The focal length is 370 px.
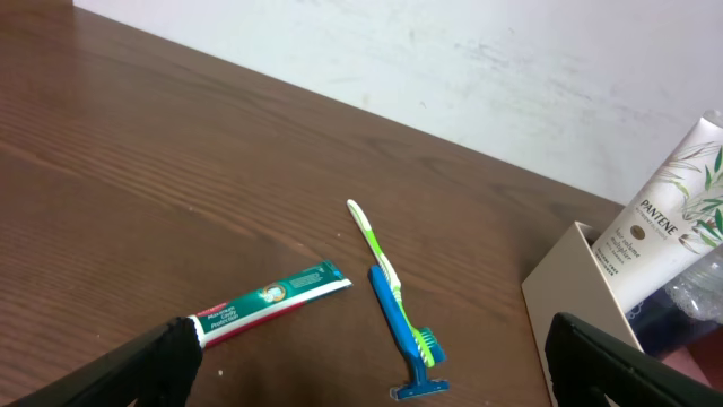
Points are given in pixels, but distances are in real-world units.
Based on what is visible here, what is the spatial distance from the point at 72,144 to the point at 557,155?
0.641 meters

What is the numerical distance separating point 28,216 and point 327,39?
0.426 meters

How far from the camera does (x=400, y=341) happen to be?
27.0 cm

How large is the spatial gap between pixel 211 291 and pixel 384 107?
1.381 ft

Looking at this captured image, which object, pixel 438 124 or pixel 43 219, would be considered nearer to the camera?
pixel 43 219

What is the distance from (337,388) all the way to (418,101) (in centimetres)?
45.4

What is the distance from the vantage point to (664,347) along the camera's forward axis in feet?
0.951

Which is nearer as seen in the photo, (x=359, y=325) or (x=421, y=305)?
(x=359, y=325)

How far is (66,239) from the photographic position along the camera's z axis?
0.864ft

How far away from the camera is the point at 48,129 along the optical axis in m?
0.344

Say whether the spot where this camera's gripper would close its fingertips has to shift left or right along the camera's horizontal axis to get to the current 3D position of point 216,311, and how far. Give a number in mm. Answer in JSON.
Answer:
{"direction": "left", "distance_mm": 94}

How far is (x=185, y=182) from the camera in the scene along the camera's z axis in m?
0.347

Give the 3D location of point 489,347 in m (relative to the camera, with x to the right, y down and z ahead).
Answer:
(0.104, 0.119, 0.305)

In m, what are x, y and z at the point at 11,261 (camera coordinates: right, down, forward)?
(-0.233, 0.037, 0.239)

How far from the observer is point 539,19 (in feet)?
1.613

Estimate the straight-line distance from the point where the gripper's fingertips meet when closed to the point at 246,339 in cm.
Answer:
18.1

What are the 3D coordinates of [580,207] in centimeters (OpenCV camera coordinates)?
(33.5, 0.4, 56.8)

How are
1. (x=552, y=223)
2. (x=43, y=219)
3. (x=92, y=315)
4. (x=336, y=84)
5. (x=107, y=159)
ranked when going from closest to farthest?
(x=92, y=315)
(x=43, y=219)
(x=107, y=159)
(x=552, y=223)
(x=336, y=84)

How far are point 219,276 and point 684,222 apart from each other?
329 mm

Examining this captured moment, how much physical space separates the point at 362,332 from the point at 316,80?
0.434 m

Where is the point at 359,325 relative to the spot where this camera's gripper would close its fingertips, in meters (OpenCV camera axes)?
(-0.003, 0.059, 0.189)

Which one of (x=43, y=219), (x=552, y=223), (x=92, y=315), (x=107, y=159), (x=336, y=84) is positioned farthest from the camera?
(x=336, y=84)

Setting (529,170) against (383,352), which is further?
(529,170)

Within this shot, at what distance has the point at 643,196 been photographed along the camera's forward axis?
0.275 m

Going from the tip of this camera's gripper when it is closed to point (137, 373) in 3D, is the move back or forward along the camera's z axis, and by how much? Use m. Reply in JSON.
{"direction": "back", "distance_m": 0.024}

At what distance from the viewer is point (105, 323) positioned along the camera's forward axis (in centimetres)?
22.7

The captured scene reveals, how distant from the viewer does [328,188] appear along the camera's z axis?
40.7 centimetres
